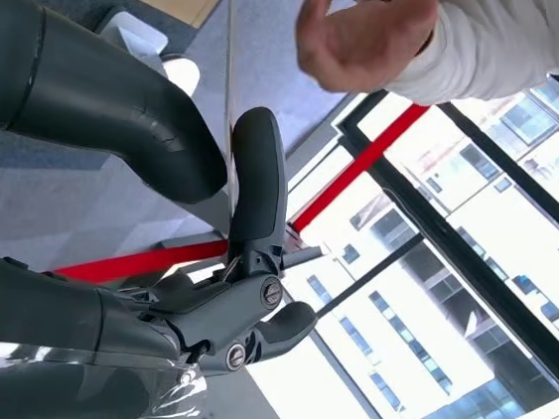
how far between the surface at [354, 361] and the surface at [474, 365]
A. 0.96 meters B. 1.98 meters
A.
how far between the surface at [558, 201] and the surface at [552, 211]
A. 0.12 meters B. 0.04 meters C. 0.09 meters D. 0.06 meters
C.
how far between the surface at [354, 195] and the surface at [382, 296]
A. 0.21 meters B. 0.95 meters C. 0.44 meters D. 0.10 meters
B.
What's the camera's distance to the surface at [382, 296]?
A. 3.91 meters B. 7.23 meters
A.
Tell me by how much the surface at [354, 195] is farther from the camera than the surface at [558, 201].
A. 0.88 meters B. 0.43 meters
A.
Is the gap between the camera and the surface at [552, 211] smaller than 1.3 meters?
A. Yes B. No
B.
Quick one: depth of the surface at [149, 236]?
A. 1.55 meters B. 6.69 meters C. 3.22 meters D. 0.75 meters
C.
